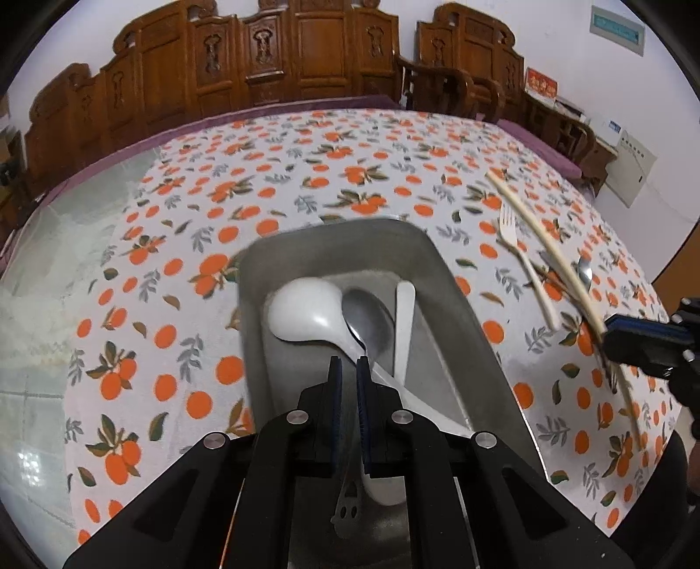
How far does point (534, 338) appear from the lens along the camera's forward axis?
0.189 metres

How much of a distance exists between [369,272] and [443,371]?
0.094 meters

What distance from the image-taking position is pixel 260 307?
180mm

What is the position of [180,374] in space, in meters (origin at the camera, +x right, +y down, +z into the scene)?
(-0.119, 0.054, 0.157)

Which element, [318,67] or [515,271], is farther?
[318,67]

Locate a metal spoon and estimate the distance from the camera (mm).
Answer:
(368, 320), 171 mm

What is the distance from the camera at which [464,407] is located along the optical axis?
0.154 meters

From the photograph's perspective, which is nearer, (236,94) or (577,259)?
(577,259)

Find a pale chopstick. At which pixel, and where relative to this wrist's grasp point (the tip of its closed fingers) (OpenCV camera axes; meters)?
[554, 252], offset (0.252, -0.090, 0.126)

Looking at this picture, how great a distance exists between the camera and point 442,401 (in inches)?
6.22

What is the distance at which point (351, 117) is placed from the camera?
461 mm

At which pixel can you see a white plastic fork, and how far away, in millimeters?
(523, 258), 239 millimeters

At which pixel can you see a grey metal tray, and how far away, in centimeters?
[420, 263], 18.3 centimeters

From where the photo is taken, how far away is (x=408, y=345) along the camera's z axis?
174 millimetres

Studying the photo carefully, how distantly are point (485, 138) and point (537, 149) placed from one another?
1.926ft

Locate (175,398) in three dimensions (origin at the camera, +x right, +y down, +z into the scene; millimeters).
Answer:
(-119, 69, 147)

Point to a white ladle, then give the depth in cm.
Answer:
(306, 311), 16.4 cm

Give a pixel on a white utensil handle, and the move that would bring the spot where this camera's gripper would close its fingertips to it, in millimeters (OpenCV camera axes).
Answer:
(405, 324), offset (39, -16, 52)

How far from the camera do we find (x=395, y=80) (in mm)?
902

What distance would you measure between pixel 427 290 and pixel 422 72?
997mm

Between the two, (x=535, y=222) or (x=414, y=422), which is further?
(x=535, y=222)

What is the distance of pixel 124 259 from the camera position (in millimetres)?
217

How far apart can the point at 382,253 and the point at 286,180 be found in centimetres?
17.7
